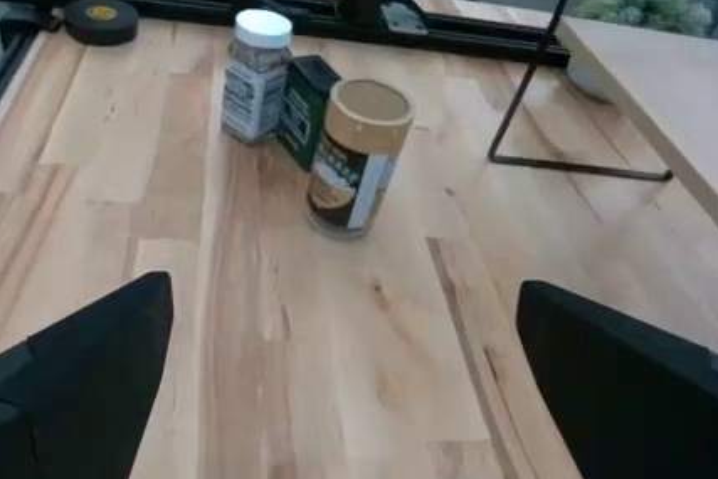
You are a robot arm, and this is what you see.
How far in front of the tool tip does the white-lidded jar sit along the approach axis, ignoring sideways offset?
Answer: 35.1 cm
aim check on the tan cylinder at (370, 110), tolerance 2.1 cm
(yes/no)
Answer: No
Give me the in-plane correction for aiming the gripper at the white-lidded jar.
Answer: 4.1 cm left, 1.9 cm up
